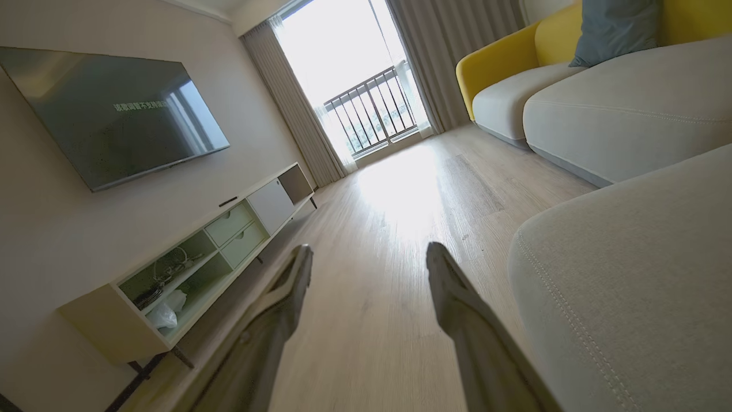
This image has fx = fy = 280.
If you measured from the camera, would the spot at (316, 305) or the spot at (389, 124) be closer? spot at (316, 305)
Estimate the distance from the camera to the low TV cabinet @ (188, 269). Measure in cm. 139
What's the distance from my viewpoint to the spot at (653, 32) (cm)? 105
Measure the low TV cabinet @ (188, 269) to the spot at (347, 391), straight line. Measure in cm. 104
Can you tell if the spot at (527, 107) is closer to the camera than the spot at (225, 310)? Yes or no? Yes
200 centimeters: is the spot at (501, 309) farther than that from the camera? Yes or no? No
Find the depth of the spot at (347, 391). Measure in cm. 76
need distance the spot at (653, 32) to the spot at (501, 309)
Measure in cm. 126
